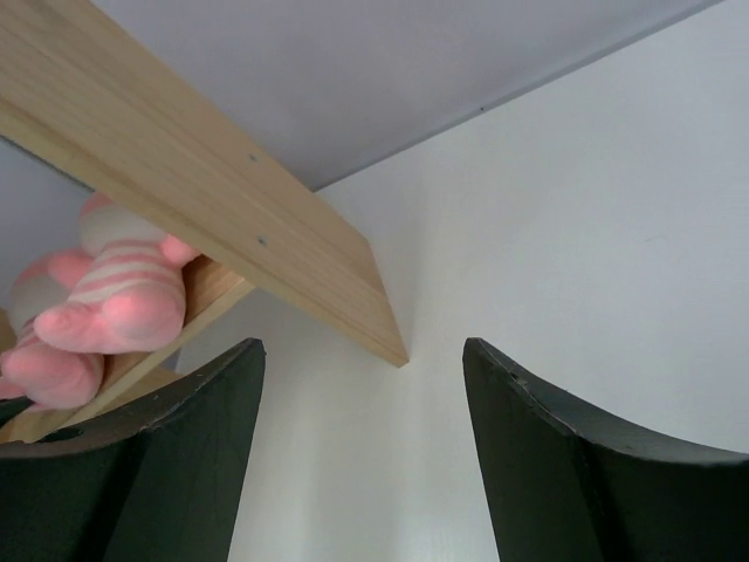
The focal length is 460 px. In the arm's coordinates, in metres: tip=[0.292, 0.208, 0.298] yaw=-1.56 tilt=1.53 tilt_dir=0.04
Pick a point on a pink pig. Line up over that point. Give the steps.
Pink pig: at (125, 307)
Where the gripper would land: (600, 501)
Error right in the image ~ -0.216 m
Error up in the image ~ 0.107 m
Image right, in the arm's axes = (cos(yaw), sin(yaw)) = (cos(-1.56), sin(-1.56)) = (0.011, -1.000)
Image up, in the arm's axes = (-sin(yaw), cos(yaw)) = (1.000, 0.011)
Move = error right * image right + error up * image up = -0.216 * (0.011, -1.000) + 0.107 * (1.000, 0.011) = (0.105, 0.217) m
New position = tip + move = (0.292, 0.208) + (0.105, 0.217) = (0.397, 0.425) m
Length of the move = sqrt(0.105**2 + 0.217**2) = 0.241 m
Already lined up (within 0.02 m)? 0.241 >= 0.02, so no
